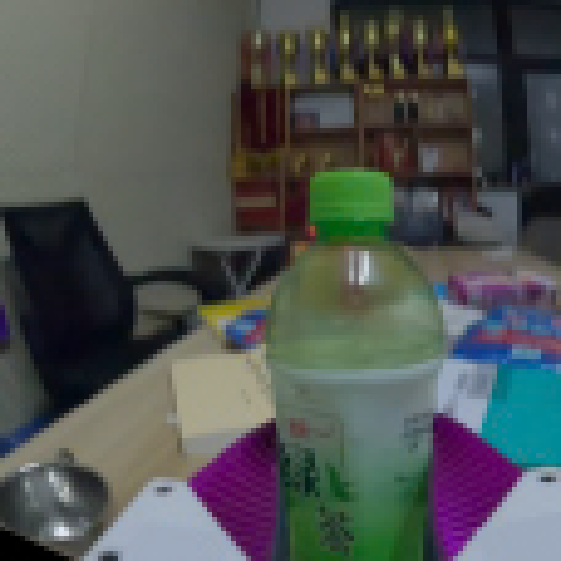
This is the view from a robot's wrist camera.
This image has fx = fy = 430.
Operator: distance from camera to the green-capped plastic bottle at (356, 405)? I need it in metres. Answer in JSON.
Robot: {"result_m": 0.10}
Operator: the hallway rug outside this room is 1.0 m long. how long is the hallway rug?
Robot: 1.0 m
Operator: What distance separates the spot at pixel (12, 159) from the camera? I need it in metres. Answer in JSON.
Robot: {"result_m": 1.35}
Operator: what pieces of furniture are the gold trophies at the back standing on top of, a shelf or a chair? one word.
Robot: shelf
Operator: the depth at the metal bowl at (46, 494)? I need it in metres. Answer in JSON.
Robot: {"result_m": 0.20}
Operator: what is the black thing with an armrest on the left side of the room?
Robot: an office chair
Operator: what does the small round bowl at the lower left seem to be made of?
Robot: shiny metal
